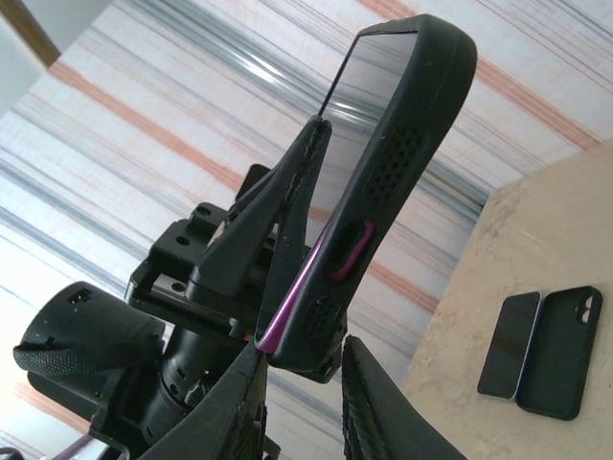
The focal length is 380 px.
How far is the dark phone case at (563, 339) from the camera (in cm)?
43.2
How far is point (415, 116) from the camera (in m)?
0.078
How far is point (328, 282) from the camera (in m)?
0.090
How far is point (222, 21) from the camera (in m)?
0.802
